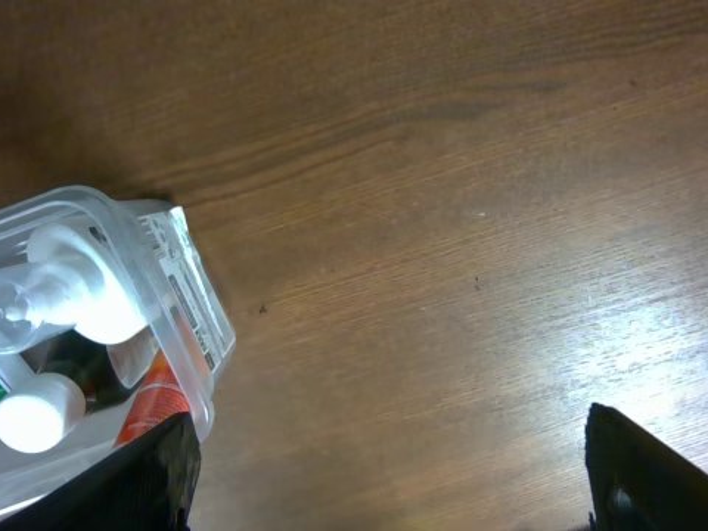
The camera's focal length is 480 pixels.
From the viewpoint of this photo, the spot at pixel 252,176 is 30 cm away.
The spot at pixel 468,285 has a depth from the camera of 31 cm.
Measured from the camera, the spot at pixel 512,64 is 28 cm away.
